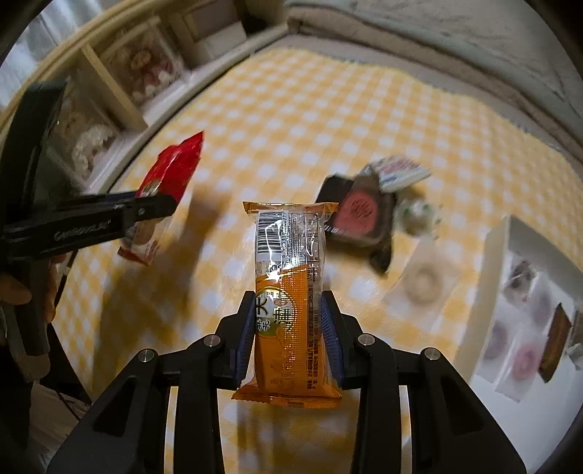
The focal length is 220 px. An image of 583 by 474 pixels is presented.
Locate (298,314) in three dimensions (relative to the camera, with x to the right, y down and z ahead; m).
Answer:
(0.005, 0.032, 0.096)

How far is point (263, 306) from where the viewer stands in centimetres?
9.7

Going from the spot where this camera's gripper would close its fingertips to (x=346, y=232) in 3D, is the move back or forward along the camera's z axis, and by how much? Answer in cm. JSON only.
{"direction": "forward", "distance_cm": 5.5}

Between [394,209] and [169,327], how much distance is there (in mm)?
248

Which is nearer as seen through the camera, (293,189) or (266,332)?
(266,332)

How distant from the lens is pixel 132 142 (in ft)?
1.11

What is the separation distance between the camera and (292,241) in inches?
4.17

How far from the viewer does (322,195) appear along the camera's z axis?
0.658 ft

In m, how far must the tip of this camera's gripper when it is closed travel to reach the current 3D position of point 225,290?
0.10

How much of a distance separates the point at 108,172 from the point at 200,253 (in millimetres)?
299

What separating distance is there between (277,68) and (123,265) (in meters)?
0.43

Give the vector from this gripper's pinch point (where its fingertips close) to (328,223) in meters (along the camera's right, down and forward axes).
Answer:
(0.034, -0.051, 0.059)

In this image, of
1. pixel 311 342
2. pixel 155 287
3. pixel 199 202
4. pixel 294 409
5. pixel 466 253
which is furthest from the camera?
pixel 199 202

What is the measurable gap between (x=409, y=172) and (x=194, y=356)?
0.739 feet

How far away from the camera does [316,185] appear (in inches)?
9.42

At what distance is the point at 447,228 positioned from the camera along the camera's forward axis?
192 mm

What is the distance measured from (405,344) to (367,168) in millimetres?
176

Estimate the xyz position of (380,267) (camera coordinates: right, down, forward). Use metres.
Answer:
(0.084, 0.024, 0.189)

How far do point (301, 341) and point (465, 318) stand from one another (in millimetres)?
172

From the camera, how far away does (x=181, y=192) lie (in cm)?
14.9

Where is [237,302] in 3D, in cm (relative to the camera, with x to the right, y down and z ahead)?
(-4.5, 5.7, 19.9)

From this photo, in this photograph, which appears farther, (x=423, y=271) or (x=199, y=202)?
(x=199, y=202)

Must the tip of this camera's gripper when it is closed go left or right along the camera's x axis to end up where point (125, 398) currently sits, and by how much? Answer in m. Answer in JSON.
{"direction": "left", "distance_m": 0.049}

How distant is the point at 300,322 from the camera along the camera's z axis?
0.10 metres

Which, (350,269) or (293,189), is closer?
(350,269)

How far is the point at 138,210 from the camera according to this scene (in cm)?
12.2

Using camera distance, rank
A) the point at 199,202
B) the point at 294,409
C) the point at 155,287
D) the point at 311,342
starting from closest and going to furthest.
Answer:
the point at 311,342 < the point at 294,409 < the point at 155,287 < the point at 199,202
